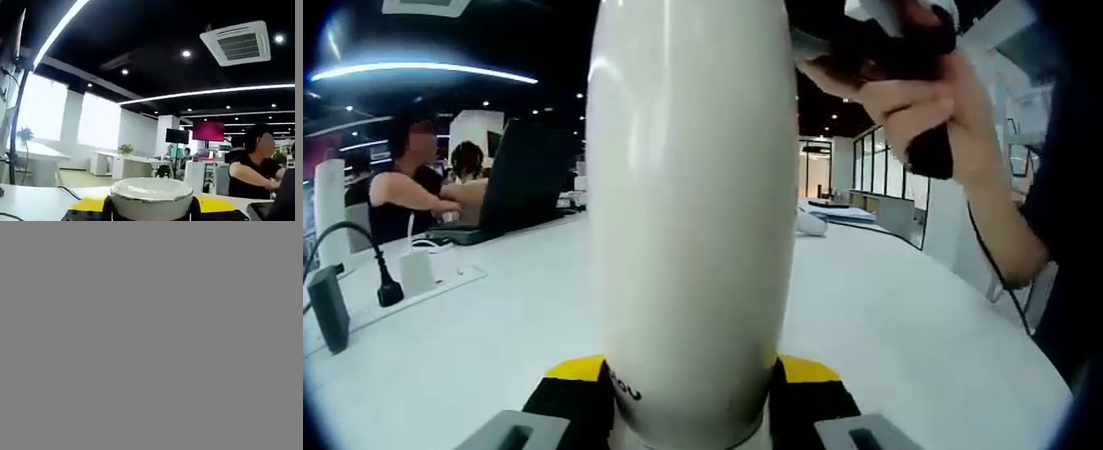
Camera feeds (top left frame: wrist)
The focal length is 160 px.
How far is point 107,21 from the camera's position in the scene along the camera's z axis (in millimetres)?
2446

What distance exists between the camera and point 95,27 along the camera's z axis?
2.603 meters

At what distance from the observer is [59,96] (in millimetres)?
4391

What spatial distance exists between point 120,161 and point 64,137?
1.973m

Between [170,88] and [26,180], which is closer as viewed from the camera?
[26,180]

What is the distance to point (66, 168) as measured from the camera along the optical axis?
13.558 feet

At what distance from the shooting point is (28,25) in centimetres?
219.6

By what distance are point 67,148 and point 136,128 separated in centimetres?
296.4

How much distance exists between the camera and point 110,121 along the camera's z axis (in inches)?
228.90

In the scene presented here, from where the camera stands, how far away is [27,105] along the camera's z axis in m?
3.488

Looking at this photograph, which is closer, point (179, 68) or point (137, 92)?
point (179, 68)

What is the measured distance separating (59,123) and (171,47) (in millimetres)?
3692

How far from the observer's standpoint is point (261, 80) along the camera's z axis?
3.188 m

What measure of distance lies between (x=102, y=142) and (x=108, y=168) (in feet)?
3.944

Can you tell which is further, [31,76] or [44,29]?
[31,76]

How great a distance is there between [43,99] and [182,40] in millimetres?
3924

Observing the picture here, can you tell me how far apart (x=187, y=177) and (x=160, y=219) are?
68.2 centimetres

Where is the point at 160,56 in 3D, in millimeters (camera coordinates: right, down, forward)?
(265, -1162, 3303)

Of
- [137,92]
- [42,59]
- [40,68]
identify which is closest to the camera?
[42,59]

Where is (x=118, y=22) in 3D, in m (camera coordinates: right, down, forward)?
(-0.493, -1.529, 2.464)

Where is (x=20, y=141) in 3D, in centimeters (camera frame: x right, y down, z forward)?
(-237.2, 52.4, 228.4)

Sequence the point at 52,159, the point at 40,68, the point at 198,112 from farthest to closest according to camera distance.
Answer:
the point at 198,112, the point at 40,68, the point at 52,159

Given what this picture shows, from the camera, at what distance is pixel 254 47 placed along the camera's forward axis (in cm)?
198.4
